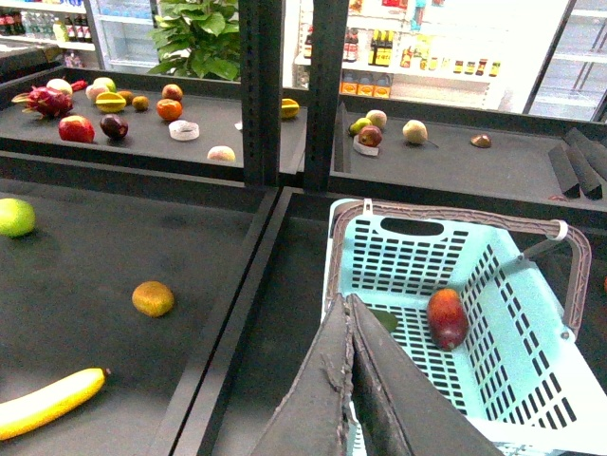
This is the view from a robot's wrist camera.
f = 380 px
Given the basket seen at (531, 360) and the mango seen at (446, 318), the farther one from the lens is the mango.
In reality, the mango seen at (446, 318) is 6.3 cm wide.
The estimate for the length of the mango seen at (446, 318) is 10.1 cm.
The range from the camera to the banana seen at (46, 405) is 49.4 cm.
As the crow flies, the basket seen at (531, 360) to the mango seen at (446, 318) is 16.5 cm.
